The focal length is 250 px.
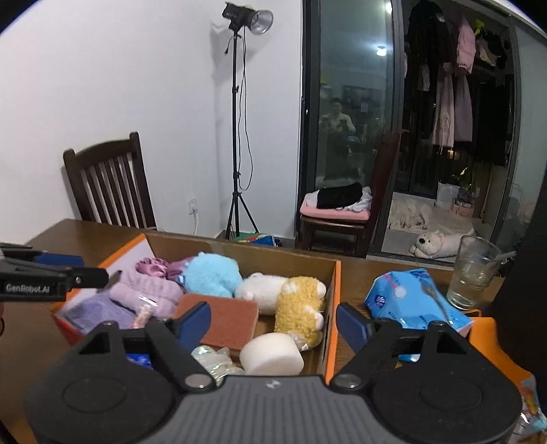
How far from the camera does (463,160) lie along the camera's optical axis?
249.1 centimetres

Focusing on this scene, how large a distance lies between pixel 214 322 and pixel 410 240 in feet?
7.374

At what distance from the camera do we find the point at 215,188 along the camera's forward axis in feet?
5.925

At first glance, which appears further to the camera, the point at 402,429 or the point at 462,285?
the point at 462,285

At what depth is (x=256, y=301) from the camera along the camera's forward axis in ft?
0.996

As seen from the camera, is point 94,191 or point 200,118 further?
point 200,118

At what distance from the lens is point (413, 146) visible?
8.656ft

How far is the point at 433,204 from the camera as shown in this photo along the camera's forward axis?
9.299ft

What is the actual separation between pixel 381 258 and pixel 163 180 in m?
1.606

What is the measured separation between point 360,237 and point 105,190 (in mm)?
1338

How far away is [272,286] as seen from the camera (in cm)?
31.9

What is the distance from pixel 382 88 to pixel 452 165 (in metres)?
2.000

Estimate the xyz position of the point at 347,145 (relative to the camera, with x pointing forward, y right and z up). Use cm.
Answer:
(164.3, 51.5, 71.4)

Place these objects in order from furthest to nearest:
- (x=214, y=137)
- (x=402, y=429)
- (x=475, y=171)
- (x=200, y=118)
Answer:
1. (x=475, y=171)
2. (x=214, y=137)
3. (x=200, y=118)
4. (x=402, y=429)

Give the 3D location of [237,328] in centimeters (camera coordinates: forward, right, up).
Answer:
(27.2, -4.0, -9.1)

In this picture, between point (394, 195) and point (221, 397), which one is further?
point (394, 195)

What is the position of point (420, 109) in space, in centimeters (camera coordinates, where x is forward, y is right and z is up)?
(219.1, 163.9, 153.9)

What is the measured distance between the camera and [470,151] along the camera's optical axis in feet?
7.118

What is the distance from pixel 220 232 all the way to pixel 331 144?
3.525ft

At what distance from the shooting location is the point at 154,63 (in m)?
0.885

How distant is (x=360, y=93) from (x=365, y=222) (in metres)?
0.912

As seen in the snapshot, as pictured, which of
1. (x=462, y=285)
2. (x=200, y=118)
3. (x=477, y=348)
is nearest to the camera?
(x=477, y=348)

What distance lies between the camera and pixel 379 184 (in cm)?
124.5
